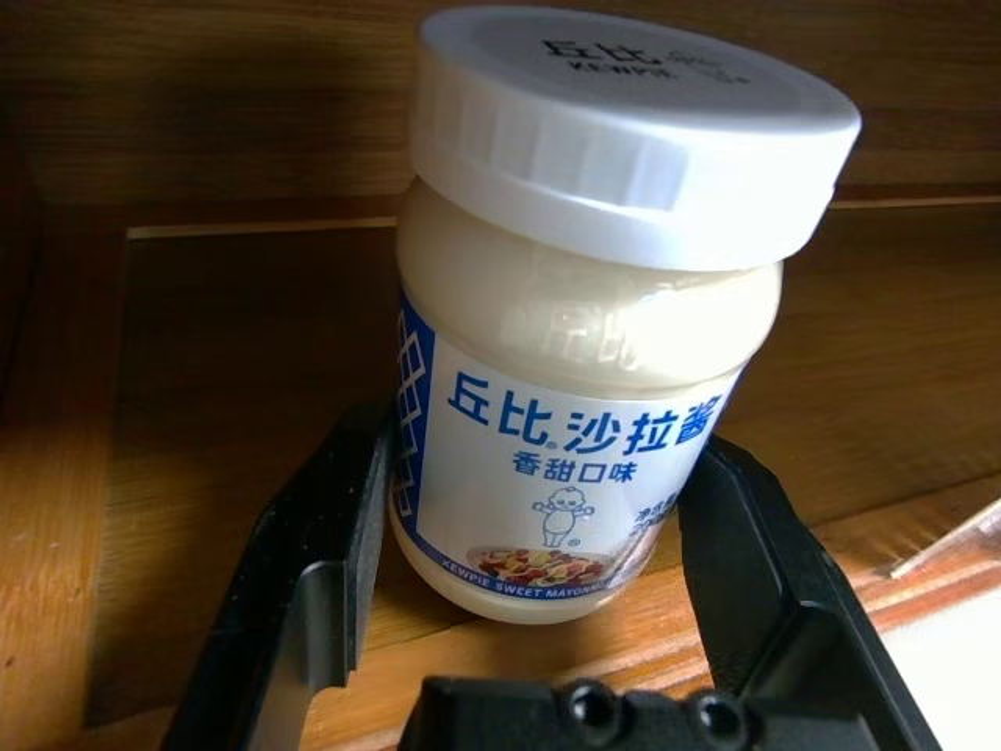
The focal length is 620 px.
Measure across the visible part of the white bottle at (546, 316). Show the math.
Real size ≈ 4.6 cm
Edges: (404, 301), (762, 341)
Size in the image = sqrt((762 - 404)^2 + (341 - 301)^2) = 360 px
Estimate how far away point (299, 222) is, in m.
0.20
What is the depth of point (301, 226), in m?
0.20
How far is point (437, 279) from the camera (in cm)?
7.4
